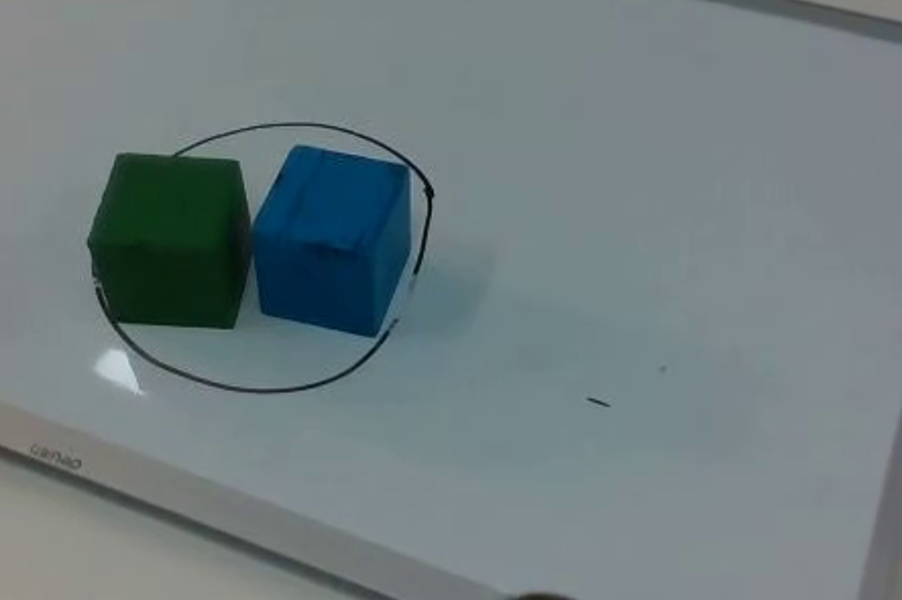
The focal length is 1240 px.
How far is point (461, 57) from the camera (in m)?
0.612
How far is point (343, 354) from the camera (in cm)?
49.3
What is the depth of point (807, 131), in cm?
56.9
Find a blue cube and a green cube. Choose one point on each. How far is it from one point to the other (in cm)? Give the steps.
Blue cube: pixel (330, 232), depth ≈ 46.2 cm
Green cube: pixel (172, 226), depth ≈ 47.2 cm
Gap across the image ≈ 6.1 cm
Depth gap = 47.2 - 46.2 = 1.0 cm
Straight-line distance = sqrt(gap across the image^2 + depth gap^2) = sqrt(6.1^2 + 1.0^2) = 6.2 cm
